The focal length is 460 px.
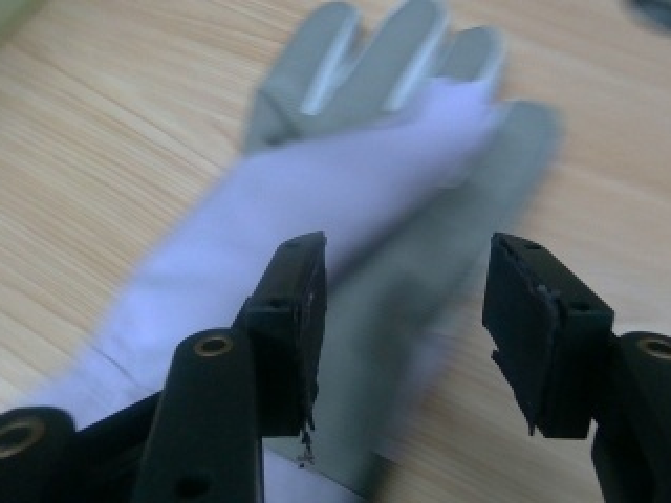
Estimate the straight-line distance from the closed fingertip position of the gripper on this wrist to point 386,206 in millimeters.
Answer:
22

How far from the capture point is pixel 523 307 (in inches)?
3.13

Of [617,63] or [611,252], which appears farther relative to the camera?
[617,63]

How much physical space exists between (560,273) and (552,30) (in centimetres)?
18.5

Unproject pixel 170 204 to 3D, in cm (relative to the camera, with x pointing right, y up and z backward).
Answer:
(-6.7, 1.9, -19.0)

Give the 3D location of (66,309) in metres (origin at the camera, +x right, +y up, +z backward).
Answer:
(-0.100, -0.022, -0.175)

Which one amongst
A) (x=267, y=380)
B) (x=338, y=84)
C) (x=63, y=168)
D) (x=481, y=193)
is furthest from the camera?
(x=63, y=168)

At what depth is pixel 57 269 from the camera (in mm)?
182

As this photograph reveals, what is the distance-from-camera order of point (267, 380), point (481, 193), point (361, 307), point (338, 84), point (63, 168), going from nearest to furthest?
point (267, 380) < point (361, 307) < point (481, 193) < point (338, 84) < point (63, 168)

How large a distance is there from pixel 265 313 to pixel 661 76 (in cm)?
22.2

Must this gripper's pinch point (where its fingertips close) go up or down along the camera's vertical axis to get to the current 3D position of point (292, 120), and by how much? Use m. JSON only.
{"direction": "up", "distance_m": 0.056}

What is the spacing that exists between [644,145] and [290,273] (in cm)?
17.8

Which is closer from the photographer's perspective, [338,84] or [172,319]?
[172,319]

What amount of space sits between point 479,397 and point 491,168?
8.0 cm

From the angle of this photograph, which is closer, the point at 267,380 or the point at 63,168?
the point at 267,380

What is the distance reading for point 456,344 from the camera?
15.9cm

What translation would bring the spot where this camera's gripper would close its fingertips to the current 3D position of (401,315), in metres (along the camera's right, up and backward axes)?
(0.003, -0.011, -0.014)

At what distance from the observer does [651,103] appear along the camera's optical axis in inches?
7.57

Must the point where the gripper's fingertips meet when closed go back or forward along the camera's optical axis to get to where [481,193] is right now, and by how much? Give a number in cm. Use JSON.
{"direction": "forward", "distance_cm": 4.5}

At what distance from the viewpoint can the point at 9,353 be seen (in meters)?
0.170

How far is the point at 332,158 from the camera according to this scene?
13.2 centimetres

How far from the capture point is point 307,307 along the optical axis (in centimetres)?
8.0

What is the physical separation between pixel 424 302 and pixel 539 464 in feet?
0.221

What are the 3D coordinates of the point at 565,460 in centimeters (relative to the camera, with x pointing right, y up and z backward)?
(7.4, -6.7, -14.2)

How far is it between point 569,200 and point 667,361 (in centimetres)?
13.0

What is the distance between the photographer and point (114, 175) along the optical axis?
0.646 feet

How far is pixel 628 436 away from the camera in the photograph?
6.0 cm
